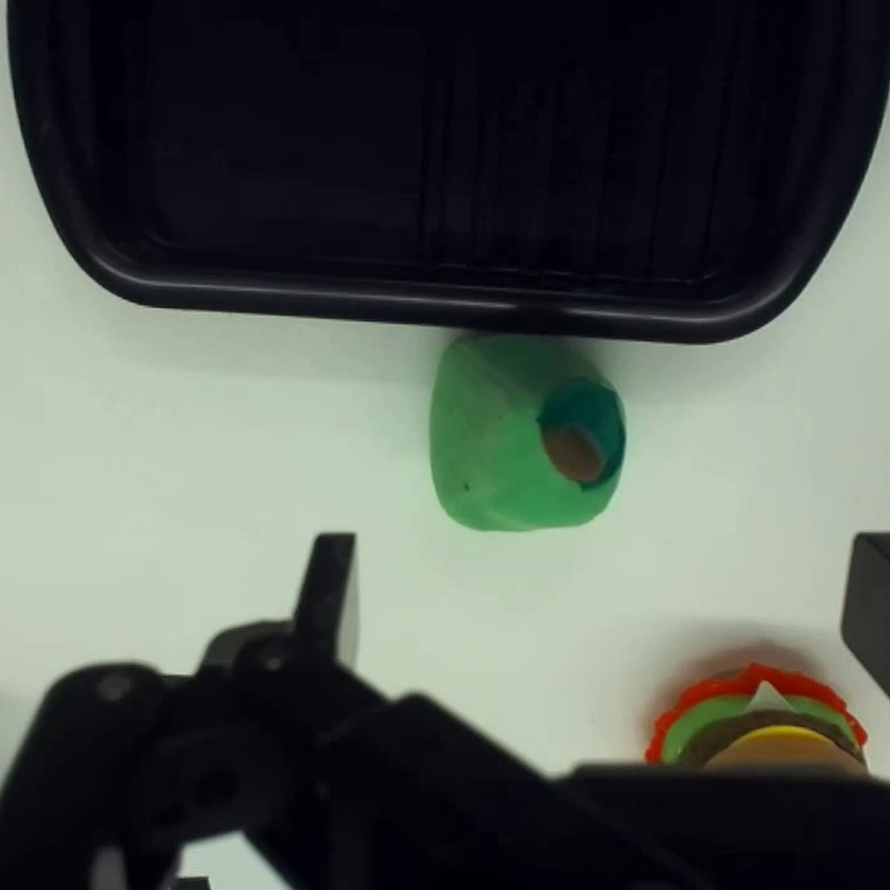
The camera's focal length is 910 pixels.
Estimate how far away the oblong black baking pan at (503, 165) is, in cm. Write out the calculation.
True size ≈ 25.2 cm
Opposite edges: (33, 171), (863, 171)
Apparent size = 863 - 33 = 830 px
Depth = focal length · true size / apparent size = 910 · 25.2 / 830 = 27.6 cm
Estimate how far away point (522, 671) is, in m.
0.35
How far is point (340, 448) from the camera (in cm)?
32.9
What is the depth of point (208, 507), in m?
0.34
